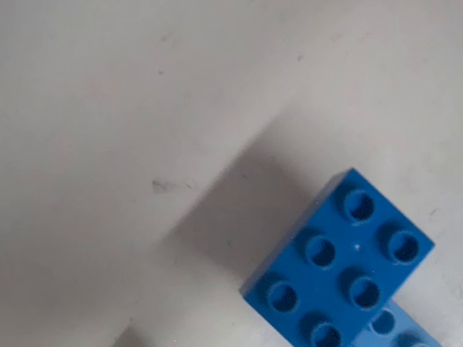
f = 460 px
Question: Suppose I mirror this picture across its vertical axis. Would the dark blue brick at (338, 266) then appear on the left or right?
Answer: left

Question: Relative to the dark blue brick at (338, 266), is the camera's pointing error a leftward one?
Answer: yes

